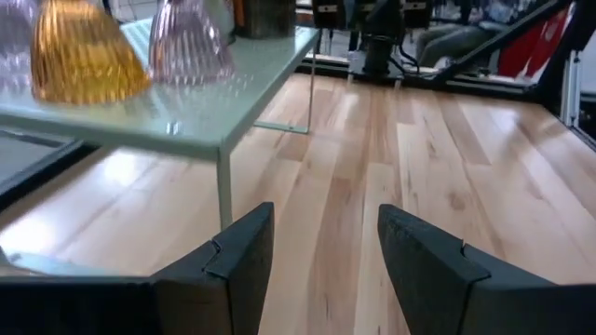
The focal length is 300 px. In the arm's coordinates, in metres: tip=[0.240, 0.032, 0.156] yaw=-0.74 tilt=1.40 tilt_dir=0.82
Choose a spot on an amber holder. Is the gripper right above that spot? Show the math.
Amber holder: pixel (80, 51)
Where the gripper would land: below the picture
Error right in the picture ≈ -0.147 m
Error up in the picture ≈ 0.106 m
Picture right, in the arm's axes = (cos(yaw), sin(yaw)) = (cos(-0.74), sin(-0.74)) = (0.738, -0.674)
Picture up, in the arm's axes = (-sin(yaw), cos(yaw)) = (0.674, 0.738)
Move = error right * picture right + error up * picture up = -0.147 * (0.738, -0.674) + 0.106 * (0.674, 0.738) = (-0.037, 0.177) m
Target = tip + move = (0.240, 0.032) + (-0.037, 0.177) = (0.203, 0.209) m
Distance to move = sqrt((-0.037)^2 + 0.177^2) = 0.181 m
Lined up (within 0.02 m)? 0.181 >= 0.02, so no
